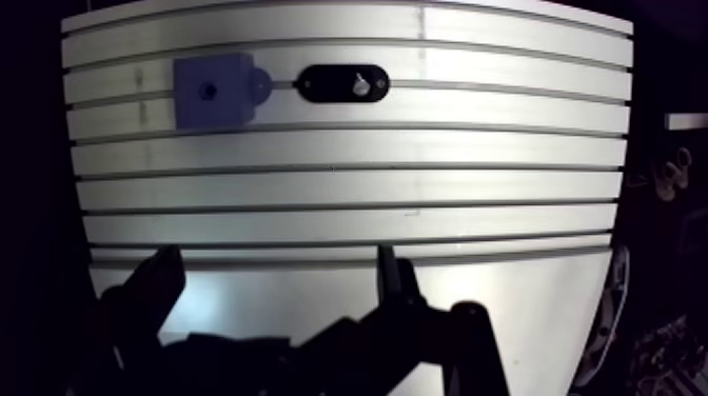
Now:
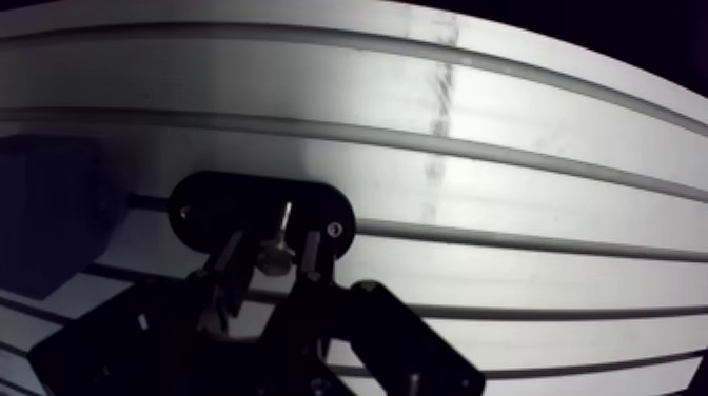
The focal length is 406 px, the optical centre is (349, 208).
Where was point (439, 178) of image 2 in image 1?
[424, 58]
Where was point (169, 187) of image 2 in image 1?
[295, 75]
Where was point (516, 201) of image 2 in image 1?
[464, 66]
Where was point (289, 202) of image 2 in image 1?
[358, 73]
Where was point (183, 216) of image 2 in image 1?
[307, 86]
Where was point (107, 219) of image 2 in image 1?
[261, 95]
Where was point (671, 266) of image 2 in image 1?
[571, 102]
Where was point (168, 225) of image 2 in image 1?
[296, 94]
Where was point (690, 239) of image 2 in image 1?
[580, 86]
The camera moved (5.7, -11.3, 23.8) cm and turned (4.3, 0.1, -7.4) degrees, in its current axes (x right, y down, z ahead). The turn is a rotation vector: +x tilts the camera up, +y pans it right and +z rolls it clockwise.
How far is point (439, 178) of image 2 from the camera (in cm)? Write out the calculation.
In image 1: (424, 58)
Lens distortion: too large to triangulate
Depth ≈ 21.7 cm
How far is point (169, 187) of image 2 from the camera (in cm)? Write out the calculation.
In image 1: (295, 75)
Lens distortion: too large to triangulate
Depth ≈ 21.5 cm
